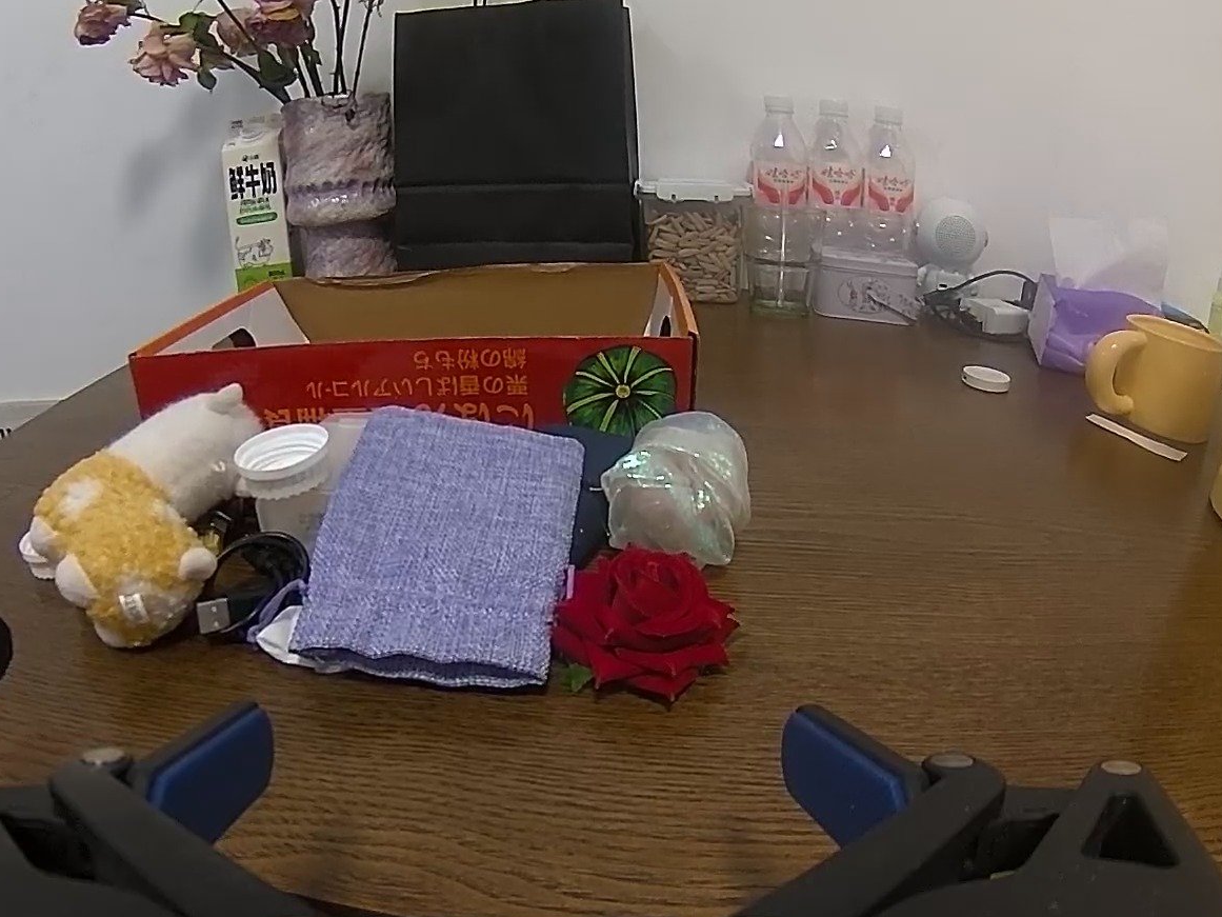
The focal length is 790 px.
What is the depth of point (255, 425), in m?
0.345
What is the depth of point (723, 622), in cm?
26.1
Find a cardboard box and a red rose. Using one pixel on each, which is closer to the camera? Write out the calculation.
Cardboard box: at (595, 345), depth ≈ 39.1 cm
Red rose: at (642, 617), depth ≈ 24.9 cm
Compare the depths: 24.9 < 39.1
Closer: red rose
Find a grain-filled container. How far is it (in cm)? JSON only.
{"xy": [688, 218], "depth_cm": 73.5}
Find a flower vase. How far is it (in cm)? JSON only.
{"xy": [338, 141], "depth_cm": 75.5}
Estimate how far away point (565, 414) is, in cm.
41.1
